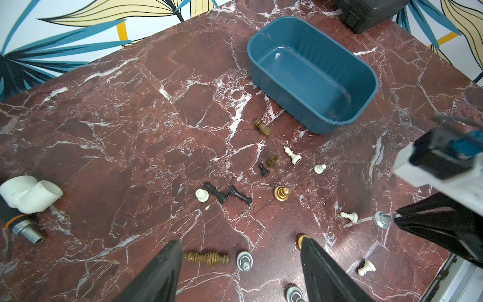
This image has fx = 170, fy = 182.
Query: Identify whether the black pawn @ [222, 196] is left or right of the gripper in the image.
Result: left
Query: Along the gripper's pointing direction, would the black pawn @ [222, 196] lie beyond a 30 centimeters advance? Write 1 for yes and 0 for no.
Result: 0
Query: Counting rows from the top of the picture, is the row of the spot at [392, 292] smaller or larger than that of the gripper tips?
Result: larger
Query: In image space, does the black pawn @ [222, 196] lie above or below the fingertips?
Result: above
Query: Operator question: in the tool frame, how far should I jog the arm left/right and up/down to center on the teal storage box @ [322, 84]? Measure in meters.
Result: 0.189 meters to the right / 0.038 meters up
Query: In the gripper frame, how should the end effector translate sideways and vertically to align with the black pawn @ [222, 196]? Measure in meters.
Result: 0.032 meters to the left / 0.107 meters down
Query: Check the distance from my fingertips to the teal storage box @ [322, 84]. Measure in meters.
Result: 0.399 meters
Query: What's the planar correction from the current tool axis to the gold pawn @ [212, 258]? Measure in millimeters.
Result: 43 millimeters to the left / 162 millimeters down
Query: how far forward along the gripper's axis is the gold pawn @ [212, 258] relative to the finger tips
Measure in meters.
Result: 0.095 meters
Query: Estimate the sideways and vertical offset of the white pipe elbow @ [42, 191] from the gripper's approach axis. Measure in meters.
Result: 0.298 meters to the left / 0.079 meters down
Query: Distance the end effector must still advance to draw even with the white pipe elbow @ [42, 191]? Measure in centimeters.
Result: 13.8 centimeters
